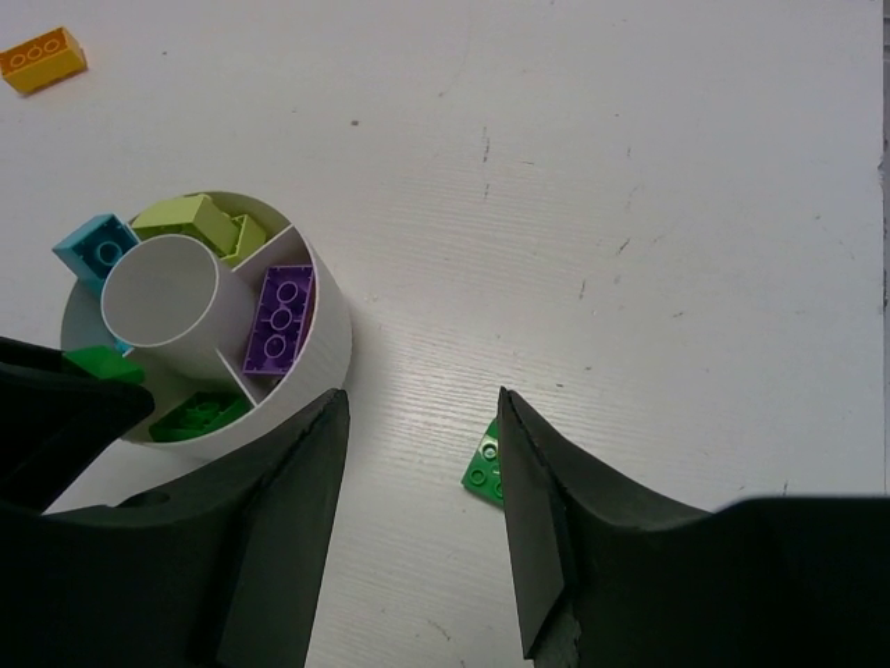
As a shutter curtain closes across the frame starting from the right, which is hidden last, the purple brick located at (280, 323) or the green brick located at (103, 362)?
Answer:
the green brick
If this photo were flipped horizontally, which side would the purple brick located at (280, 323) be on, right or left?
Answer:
right
